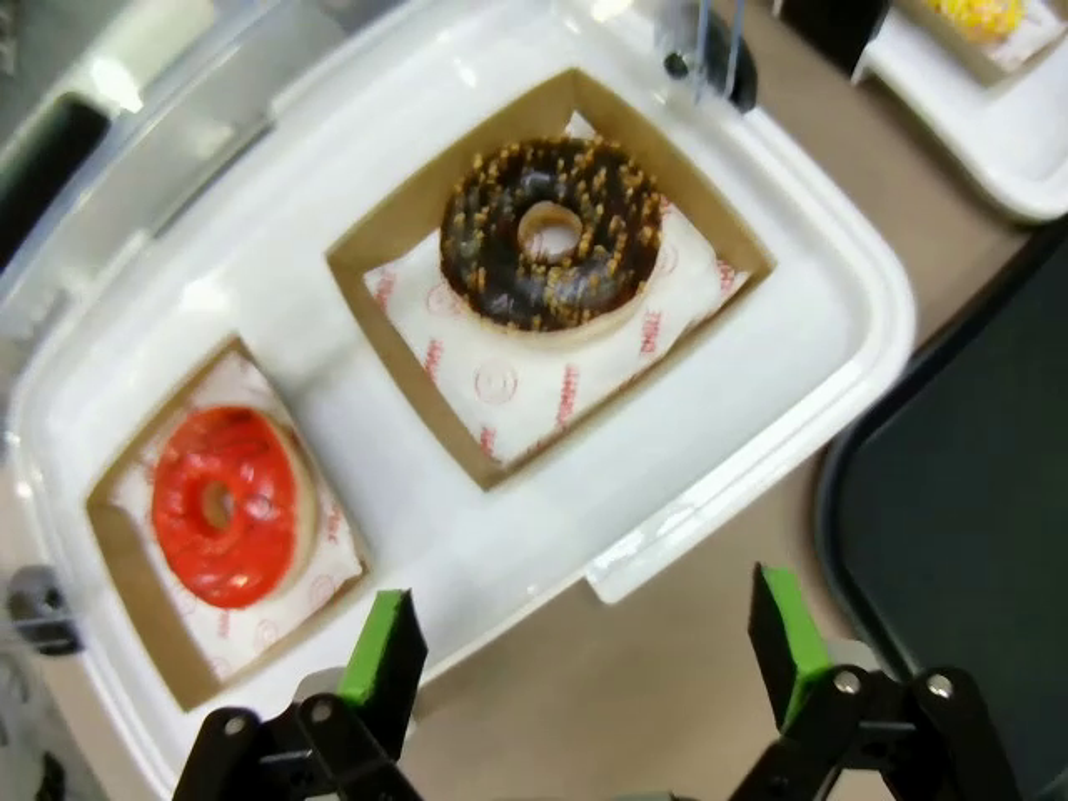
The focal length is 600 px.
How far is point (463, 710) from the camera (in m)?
0.255
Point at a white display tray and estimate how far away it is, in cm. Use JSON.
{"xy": [810, 349], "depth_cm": 23.9}
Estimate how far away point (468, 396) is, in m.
0.261
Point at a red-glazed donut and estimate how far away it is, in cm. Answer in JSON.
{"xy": [231, 493], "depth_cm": 24.0}
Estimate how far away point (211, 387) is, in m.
0.268
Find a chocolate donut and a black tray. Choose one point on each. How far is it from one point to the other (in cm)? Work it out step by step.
Chocolate donut: at (584, 184), depth: about 23.0 cm
Black tray: at (943, 488), depth: about 23.1 cm
Difference across the image: about 20.6 cm
Depth difference = 23.1 - 23.0 = 0.1 cm
Straight-line distance = sqrt(difference across the image^2 + depth difference^2) = sqrt(20.6^2 + 0.1^2) = 20.6 cm
